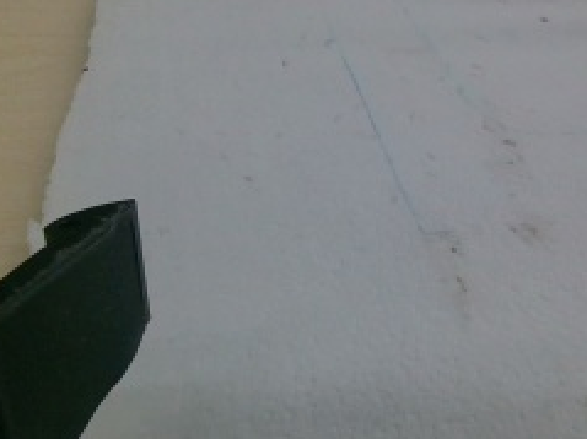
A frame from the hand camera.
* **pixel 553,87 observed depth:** 291 mm
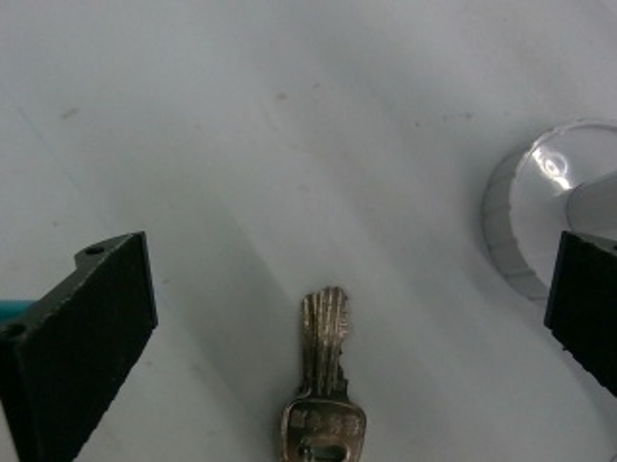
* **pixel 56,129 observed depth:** 134 mm
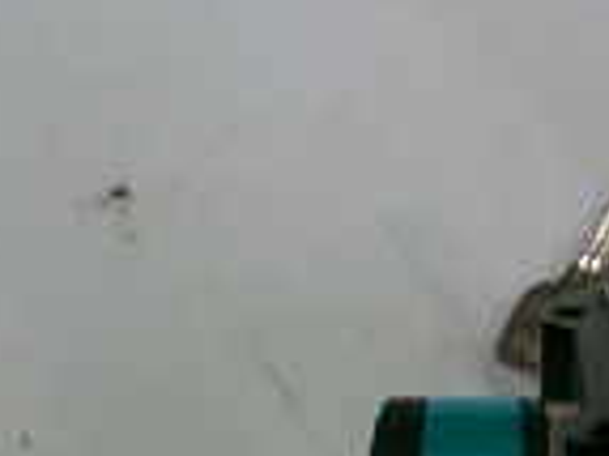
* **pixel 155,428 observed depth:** 186 mm
